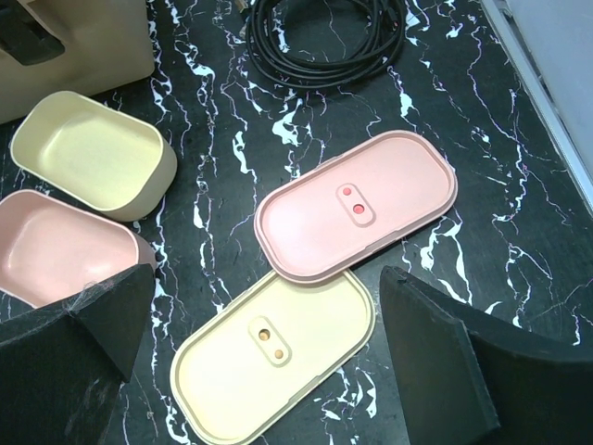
Camera-to-surface at x=55, y=343 range? Round it. Tell me briefly. Around 3 inches.
For this image, is the camera closer to the surface at x=145, y=210 or not, when compared with the cream lid located at x=275, y=366? True or false? false
Is the pink lid located at x=355, y=205 nearer than 35 inches to the camera or not? True or false? true
the surface at x=521, y=308 further than 20 inches from cam
True or false? false
Let me know the depth of the surface at x=536, y=64. Round it. Tell me briefly. Roughly 17 inches.
